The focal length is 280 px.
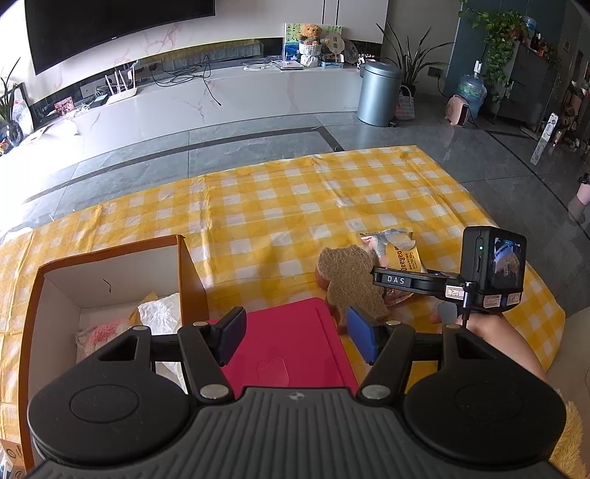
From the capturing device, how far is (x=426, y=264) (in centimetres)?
39.6

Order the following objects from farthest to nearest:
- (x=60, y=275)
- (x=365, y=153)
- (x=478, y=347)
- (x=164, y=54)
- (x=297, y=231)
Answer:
(x=164, y=54) > (x=365, y=153) > (x=297, y=231) > (x=60, y=275) > (x=478, y=347)

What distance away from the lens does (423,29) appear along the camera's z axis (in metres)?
1.453

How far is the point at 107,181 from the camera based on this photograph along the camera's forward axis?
1151 millimetres

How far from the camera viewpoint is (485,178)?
1305mm

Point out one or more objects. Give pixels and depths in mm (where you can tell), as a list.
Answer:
- yellow-and-white checked cloth [295, 199]: 472 mm
- flat red plastic lid [291, 354]: 195 mm
- open brown cardboard box [186, 273]

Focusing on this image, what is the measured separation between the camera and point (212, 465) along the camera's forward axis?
4.0cm

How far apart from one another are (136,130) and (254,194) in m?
1.334

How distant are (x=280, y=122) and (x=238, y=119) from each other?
25.6 cm

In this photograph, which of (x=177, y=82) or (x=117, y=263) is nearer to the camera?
(x=117, y=263)

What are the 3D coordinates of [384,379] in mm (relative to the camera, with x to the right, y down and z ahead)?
(23, 35, 64)

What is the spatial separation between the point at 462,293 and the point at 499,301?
0.041m

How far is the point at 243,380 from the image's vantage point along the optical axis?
18.0cm

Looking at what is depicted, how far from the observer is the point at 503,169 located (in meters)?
1.413

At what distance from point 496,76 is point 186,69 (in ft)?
8.495

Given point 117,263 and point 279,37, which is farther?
point 279,37

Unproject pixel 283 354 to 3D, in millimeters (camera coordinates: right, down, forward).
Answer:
(-10, 80, 195)

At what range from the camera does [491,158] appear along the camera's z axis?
147.5 centimetres
